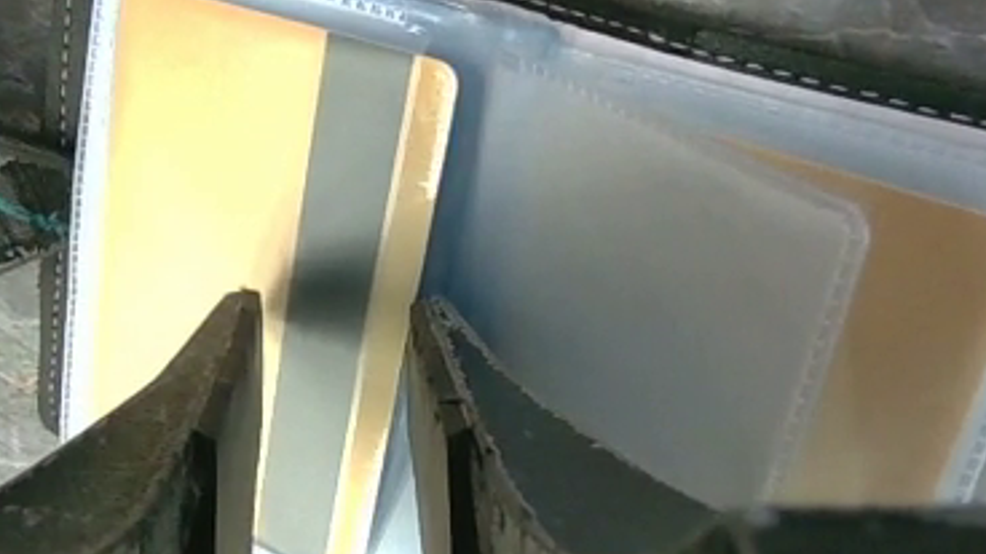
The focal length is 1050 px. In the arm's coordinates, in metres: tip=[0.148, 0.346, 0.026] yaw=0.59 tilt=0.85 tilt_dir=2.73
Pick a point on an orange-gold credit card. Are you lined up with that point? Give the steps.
Orange-gold credit card: pixel (277, 153)
Where the gripper would land if it went straight down: (333, 319)
Error right in the picture: about -0.007 m
Error up in the picture: about 0.023 m
Picture right, in the arm's axes = (cos(yaw), sin(yaw)) = (cos(0.59), sin(0.59)) = (0.831, 0.556)
Picture up, in the arm's axes = (-sin(yaw), cos(yaw)) = (-0.556, 0.831)
Move = error right * picture right + error up * picture up = -0.007 * (0.831, 0.556) + 0.023 * (-0.556, 0.831) = (-0.019, 0.015) m
Goal = tip + move = (0.148, 0.346) + (-0.019, 0.015) = (0.129, 0.361) m
Length of the move = sqrt((-0.019)^2 + 0.015^2) = 0.024 m
Lined up (within 0.02 m)? 0.024 >= 0.02, so no
